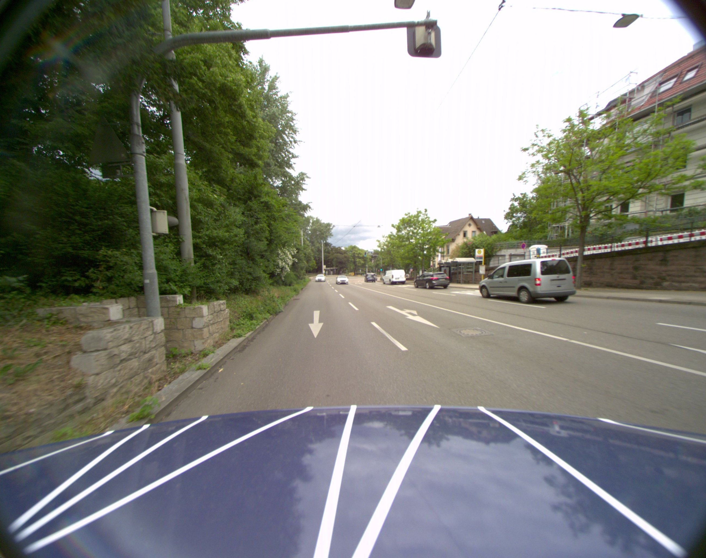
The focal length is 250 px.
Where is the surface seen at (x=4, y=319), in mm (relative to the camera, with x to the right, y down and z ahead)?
(-4875, 528, 3454)

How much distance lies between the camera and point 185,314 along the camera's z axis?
16.6 ft

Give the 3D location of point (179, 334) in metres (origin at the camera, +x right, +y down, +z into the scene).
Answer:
(-3.56, 1.08, 5.04)

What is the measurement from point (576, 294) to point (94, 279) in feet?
44.9

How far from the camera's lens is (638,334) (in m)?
5.70

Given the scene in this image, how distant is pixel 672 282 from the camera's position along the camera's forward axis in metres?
11.3

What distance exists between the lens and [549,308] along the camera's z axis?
9700mm

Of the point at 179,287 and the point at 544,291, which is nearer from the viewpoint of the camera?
the point at 179,287

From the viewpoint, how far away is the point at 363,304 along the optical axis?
45.6 ft

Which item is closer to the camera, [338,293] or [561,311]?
[561,311]

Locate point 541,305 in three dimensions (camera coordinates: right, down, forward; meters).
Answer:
(7.09, 0.90, 9.37)

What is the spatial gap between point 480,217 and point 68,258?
6433cm

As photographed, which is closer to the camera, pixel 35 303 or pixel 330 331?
pixel 35 303

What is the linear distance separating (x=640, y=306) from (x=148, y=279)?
14690 mm

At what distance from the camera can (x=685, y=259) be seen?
36.0 feet

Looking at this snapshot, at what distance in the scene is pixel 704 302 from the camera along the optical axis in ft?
27.9

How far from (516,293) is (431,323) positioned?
5.12m

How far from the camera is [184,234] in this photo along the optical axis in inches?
245

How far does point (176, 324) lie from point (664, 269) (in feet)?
63.5

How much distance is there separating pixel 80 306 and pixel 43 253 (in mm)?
1095

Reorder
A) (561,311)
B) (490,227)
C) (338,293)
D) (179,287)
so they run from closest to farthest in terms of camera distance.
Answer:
(179,287) → (561,311) → (338,293) → (490,227)

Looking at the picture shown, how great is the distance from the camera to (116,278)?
488 cm

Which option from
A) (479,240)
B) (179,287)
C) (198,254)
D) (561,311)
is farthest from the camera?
(479,240)
